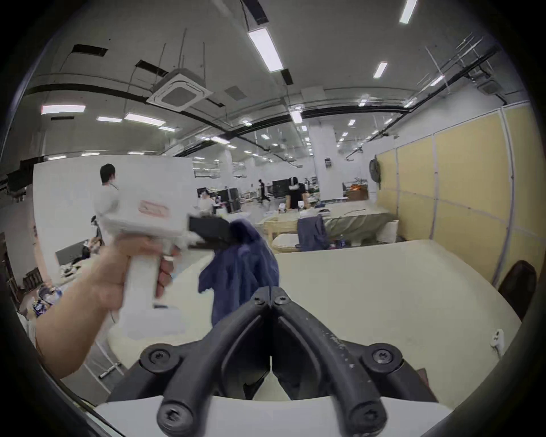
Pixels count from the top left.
- Taking pixel (389,292) as the closer one, how much farther is pixel (353,258)? In centimetres, please. Number only.
= 39.4
- How far from the camera would you say pixel (252,94) is? In centimetres, please. Number only.
= 553.9
- Work out how far pixel (324,192) is from the camera's viewpoint. In centimetres, please. Number only.
= 656.8
- Can you estimate how far pixel (175,101) is from pixel (389,292)? In centimetres, please. Number only.
= 429.6
- Distance from pixel (353,258) to pixel (252,94)? In centimetres, please. Number only.
= 736.2
- Quick one: depth of pixel (309,304)? In centimetres, please. Number only.
= 65.2
- Which is closest to the camera between pixel (175,101) and pixel (339,254)?
= pixel (339,254)
- Distance from pixel (339,254) to pixel (309,304)? In centimetres, please. Number only.
= 52.2
